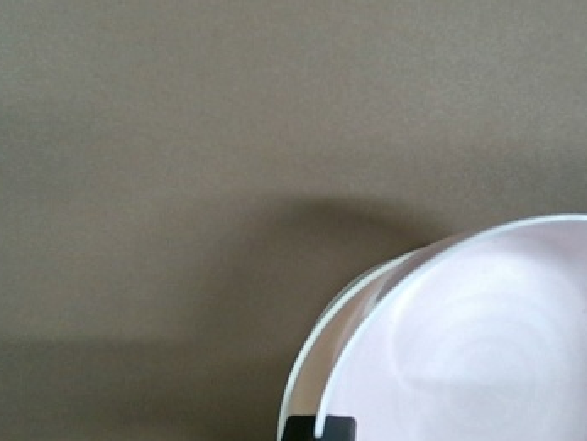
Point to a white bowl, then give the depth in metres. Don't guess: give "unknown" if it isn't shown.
(320, 345), 0.208 m
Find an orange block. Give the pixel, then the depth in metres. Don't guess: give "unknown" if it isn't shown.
unknown
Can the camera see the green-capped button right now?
No
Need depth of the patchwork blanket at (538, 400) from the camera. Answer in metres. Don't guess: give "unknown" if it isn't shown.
unknown
